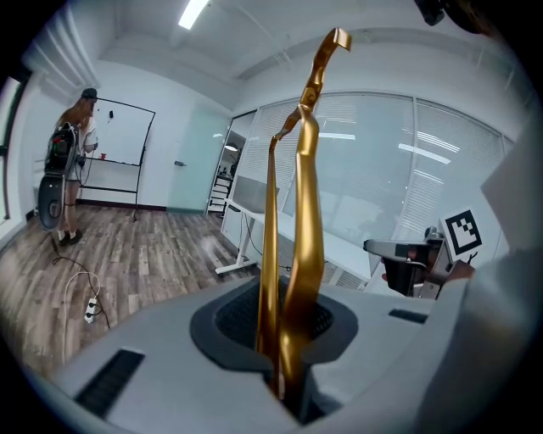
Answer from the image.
- Quick one: depth of point (223, 110) in m? Digits only.
= 2.30
- Tell me if point (187, 141) is beyond 0.83 meters from the camera. True or false?
= True
- What distance separates point (158, 232) from the camera in m? Digits only.
= 1.53
- Has point (197, 284) got more than 0.51 meters of space between it and the camera? True or false?
= True
- Not the pixel distance, the real one: how far is point (158, 232) from point (242, 97) in m? Digits only.
= 3.27
- Camera distance of point (242, 97) in m? Digits only.
= 2.34
